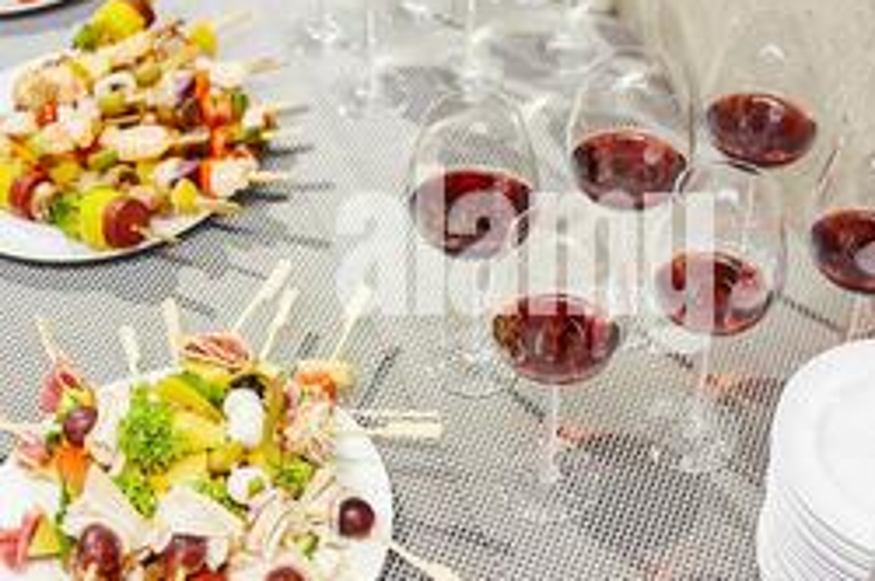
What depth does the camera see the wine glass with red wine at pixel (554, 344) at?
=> Looks like 1.40 m.
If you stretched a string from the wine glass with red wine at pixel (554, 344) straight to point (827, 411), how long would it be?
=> Straight line: 0.16 m.
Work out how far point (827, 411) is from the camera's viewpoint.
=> Roughly 1.42 m from the viewpoint.
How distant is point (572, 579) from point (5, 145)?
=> It comes to 0.53 m.
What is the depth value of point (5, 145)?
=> Approximately 1.68 m.
